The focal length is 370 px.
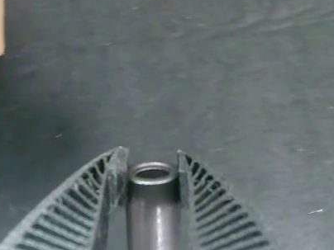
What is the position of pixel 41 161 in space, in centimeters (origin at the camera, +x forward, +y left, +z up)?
(21.9, 7.3, -2.1)

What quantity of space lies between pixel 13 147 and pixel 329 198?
0.18 metres

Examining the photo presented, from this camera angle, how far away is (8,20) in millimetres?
232

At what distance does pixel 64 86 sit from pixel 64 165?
0.05m

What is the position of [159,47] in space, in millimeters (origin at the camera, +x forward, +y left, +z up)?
(227, 4, 48)

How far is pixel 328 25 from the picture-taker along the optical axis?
0.23 metres

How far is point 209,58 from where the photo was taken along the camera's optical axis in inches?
8.84

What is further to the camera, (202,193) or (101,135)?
(101,135)

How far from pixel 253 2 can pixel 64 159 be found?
0.491 feet

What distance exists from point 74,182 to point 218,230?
44mm

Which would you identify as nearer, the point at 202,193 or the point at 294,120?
the point at 202,193

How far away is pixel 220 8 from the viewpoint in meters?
0.23

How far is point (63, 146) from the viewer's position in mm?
220

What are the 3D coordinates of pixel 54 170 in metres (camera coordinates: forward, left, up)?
(0.218, 0.065, -0.026)

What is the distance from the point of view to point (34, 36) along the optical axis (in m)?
0.23

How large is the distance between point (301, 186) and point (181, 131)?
0.241 ft

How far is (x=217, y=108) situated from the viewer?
220mm

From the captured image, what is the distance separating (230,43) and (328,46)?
59mm

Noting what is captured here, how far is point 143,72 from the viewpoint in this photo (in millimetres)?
225

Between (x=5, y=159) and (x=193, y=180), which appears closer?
(x=193, y=180)

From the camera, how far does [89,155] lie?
218 mm
